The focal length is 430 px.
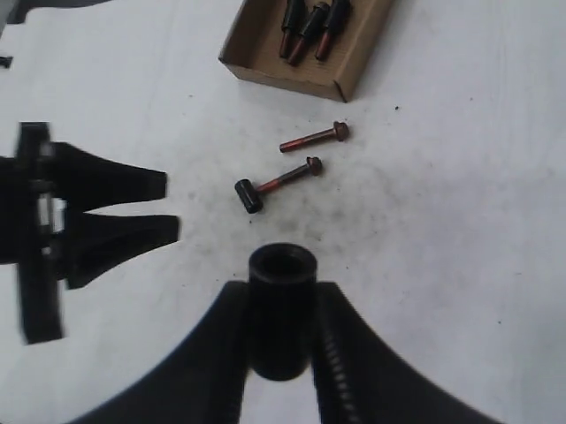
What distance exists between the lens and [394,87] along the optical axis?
42.1 cm

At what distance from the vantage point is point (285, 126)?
463 mm

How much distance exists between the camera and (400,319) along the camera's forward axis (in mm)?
358

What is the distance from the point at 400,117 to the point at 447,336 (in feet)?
0.644

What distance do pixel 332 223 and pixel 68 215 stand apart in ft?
0.759

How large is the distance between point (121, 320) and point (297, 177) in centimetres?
25.2

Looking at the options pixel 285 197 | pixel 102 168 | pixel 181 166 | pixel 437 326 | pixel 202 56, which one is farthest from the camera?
pixel 202 56

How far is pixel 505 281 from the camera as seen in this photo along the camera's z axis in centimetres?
33.4

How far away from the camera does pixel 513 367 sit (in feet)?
1.036

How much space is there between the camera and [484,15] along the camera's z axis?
402mm

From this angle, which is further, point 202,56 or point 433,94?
point 202,56

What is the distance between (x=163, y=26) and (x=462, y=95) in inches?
16.11

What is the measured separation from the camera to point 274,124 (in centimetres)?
47.0

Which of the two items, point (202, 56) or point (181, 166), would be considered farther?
point (202, 56)

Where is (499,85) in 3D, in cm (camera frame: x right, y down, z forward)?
(18.5, -9.4, 37.9)

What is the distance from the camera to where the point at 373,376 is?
0.074 m

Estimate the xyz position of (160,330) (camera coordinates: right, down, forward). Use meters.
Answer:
(-0.130, 0.143, 0.456)

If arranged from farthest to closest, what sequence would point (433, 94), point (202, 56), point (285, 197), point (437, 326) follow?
point (202, 56), point (285, 197), point (433, 94), point (437, 326)

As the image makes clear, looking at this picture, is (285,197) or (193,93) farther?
(193,93)

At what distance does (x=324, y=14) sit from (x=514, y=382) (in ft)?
1.241

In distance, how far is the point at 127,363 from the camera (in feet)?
1.513

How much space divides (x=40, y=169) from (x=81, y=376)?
1.023ft

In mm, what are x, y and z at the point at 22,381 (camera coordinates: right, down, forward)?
(-311, 222, 518)
